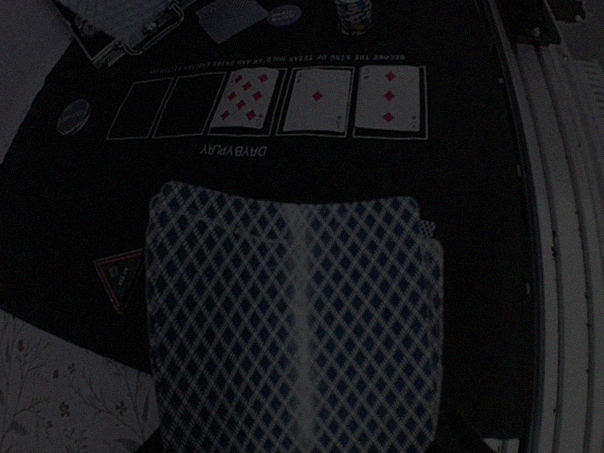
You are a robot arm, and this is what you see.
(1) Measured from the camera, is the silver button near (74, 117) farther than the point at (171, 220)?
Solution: yes
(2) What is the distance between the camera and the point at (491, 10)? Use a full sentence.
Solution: The depth of the point at (491, 10) is 14.9 inches.
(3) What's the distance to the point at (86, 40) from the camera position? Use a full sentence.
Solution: The camera sees the point at (86, 40) at a depth of 20.2 inches.
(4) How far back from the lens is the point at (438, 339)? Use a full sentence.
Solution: In camera coordinates, the point at (438, 339) has a depth of 2.9 inches.
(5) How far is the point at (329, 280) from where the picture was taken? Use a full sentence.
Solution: The scene depth at the point at (329, 280) is 2.9 inches.
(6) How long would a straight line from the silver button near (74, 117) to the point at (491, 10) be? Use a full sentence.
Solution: The real-world distance between the silver button near (74, 117) and the point at (491, 10) is approximately 22.9 inches.
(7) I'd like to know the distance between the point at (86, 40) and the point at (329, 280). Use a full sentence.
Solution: The point at (86, 40) and the point at (329, 280) are 26.2 inches apart.
